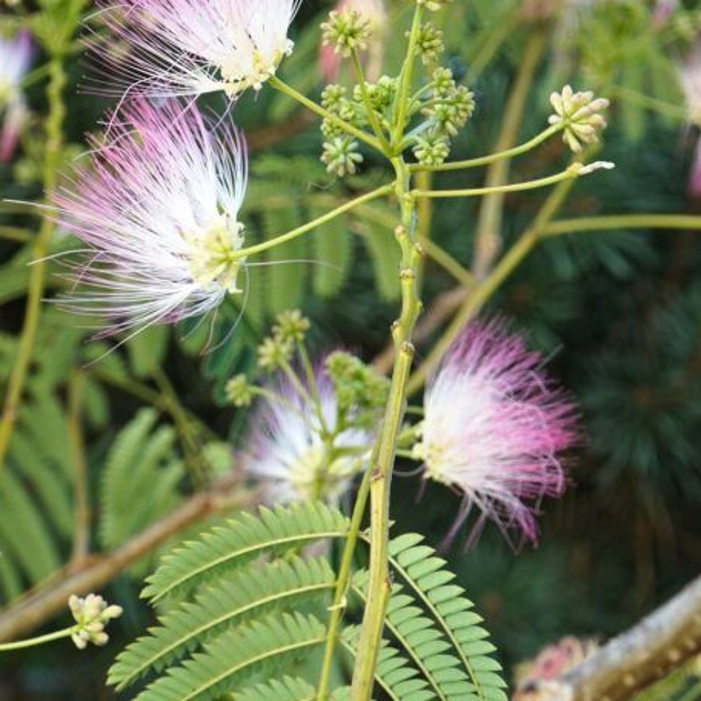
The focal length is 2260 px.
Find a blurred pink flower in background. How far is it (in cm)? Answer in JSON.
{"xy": [495, 428], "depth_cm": 48.8}
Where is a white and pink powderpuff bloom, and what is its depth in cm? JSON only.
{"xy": [156, 215], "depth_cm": 43.1}
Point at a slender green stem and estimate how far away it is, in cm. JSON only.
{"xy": [382, 512], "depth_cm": 40.0}
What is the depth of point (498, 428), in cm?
48.8
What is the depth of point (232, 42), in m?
0.430
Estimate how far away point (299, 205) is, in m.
0.697
